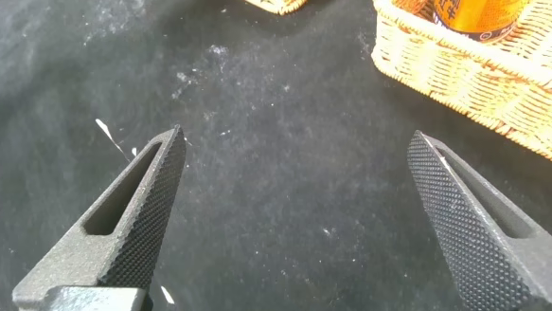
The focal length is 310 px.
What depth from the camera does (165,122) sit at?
32.5cm

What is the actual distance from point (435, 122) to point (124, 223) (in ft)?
0.788

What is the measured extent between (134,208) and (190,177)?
20.0 centimetres

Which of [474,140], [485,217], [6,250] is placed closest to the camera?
[485,217]

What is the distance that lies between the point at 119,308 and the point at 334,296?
0.178 meters

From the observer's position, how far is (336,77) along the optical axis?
0.960 ft

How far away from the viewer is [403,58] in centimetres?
25.0

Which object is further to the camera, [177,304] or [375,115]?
[375,115]

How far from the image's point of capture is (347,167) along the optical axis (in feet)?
0.825

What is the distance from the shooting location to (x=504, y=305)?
7.4 centimetres

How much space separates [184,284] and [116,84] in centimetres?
25.7

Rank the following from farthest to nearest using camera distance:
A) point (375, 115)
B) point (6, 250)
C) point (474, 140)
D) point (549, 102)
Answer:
point (6, 250) > point (375, 115) > point (474, 140) > point (549, 102)

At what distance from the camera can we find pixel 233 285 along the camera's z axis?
9.29 inches

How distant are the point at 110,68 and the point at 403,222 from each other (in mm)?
381

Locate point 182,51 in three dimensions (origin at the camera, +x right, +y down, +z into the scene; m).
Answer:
(-0.113, -0.124, 0.367)

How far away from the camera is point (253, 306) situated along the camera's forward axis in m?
0.226

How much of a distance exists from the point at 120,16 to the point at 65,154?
0.711 ft

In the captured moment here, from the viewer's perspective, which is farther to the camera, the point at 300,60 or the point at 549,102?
the point at 300,60

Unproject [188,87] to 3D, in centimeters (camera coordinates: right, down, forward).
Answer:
(-9.6, -7.5, 33.8)

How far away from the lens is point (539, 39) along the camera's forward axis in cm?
25.4

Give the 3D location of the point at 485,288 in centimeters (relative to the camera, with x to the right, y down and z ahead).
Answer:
(5.5, 3.5, 8.1)

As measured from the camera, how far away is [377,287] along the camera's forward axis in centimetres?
20.9

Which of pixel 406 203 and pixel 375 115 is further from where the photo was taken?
pixel 375 115
